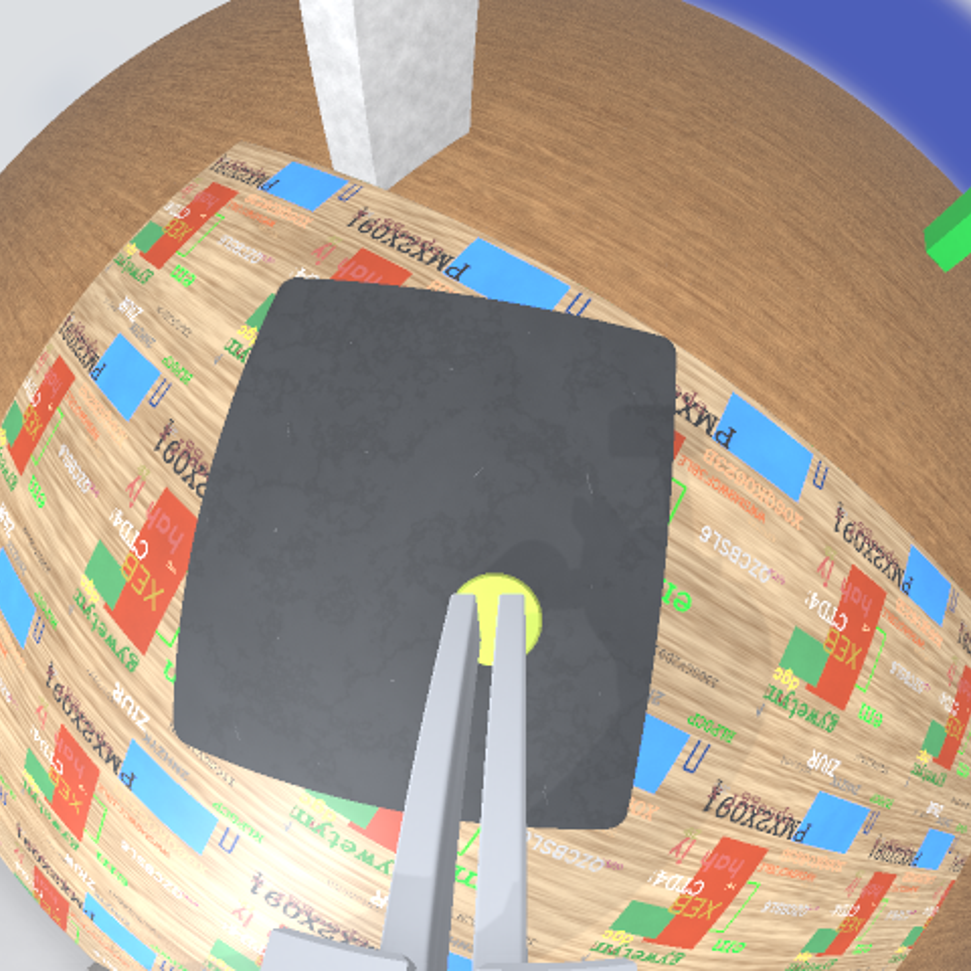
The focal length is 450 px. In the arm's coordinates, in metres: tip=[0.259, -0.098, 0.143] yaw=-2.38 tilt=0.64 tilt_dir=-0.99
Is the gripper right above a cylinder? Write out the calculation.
Cylinder: pixel (488, 609)
Spot straight below the gripper: (482, 605)
Gap right in the image ≈ 0.002 m
Gap up in the image ≈ -0.002 m
Image right, in the arm's axes = (cos(yaw), sin(yaw)) = (cos(-2.38), sin(-2.38)) = (-0.724, -0.690)
Image up, in the arm's axes = (-sin(yaw), cos(yaw)) = (0.690, -0.724)
Move = gap right * image right + gap up * image up = 0.002 * (-0.724, -0.690) + (-0.002) * (0.690, -0.724) = (-0.003, 0.000) m
Target = tip + move = (0.259, -0.098) + (-0.003, 0.000) = (0.256, -0.098) m
Length of the move = sqrt((-0.003)^2 + 0.000^2) = 0.003 m
Lined up (within 0.02 m)? 0.003 < 0.02, so yes
